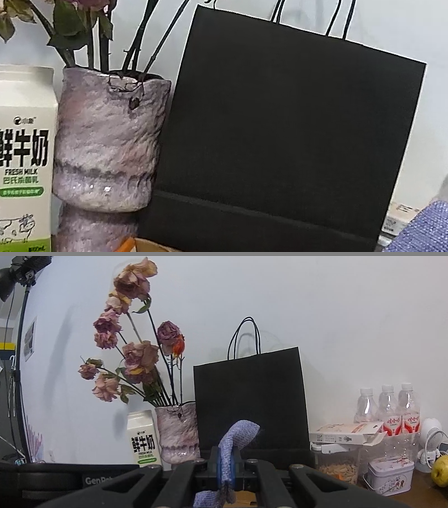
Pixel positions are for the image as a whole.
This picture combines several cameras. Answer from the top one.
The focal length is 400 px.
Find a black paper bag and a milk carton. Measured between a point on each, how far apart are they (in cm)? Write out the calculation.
Black paper bag: pixel (287, 161), depth: about 41.5 cm
Milk carton: pixel (22, 171), depth: about 37.1 cm
Offset in the image plane: about 27.5 cm
Depth offset = 41.5 - 37.1 = 4.4 cm
Distance = sqrt(offset in the image plane^2 + depth offset^2) = sqrt(27.5^2 + 4.4^2) = 27.8 cm
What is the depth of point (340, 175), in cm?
41.4
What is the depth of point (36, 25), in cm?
47.6
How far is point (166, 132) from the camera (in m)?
0.411
